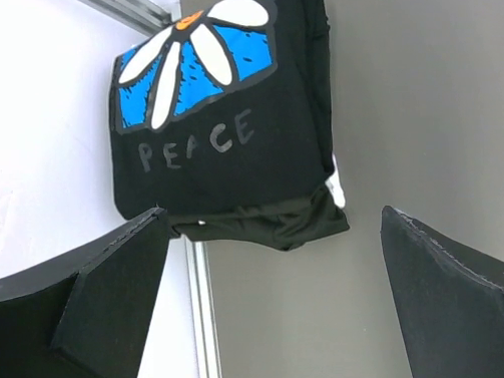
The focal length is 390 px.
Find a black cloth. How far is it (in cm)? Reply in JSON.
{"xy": [282, 226], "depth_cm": 35.1}
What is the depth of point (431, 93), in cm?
32.9
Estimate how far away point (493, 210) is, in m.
0.297
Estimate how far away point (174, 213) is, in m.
0.383
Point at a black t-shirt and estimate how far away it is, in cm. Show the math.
Location: (219, 102)
Edges: (215, 4), (225, 211)
Apparent span = √((225 - 215)² + (211 - 4)²) = 207 px
True span ≈ 18.8 cm
Distance = focal length × true span / apparent span = 390 × 18.8 / 207 = 35.4 cm
